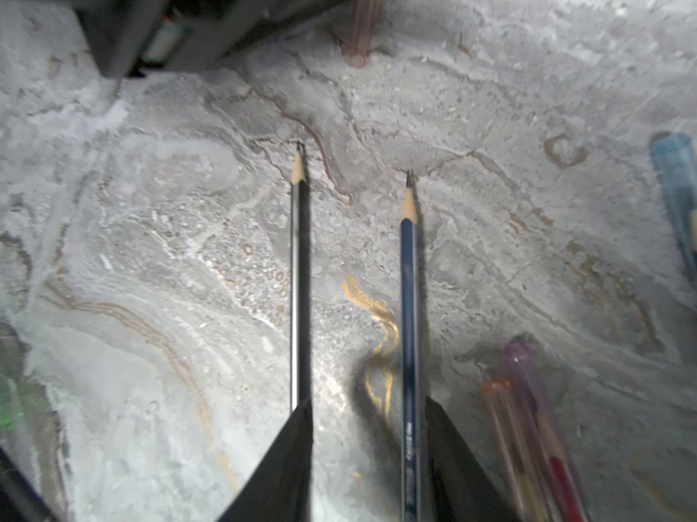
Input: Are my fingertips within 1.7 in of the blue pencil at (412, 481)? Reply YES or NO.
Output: YES.
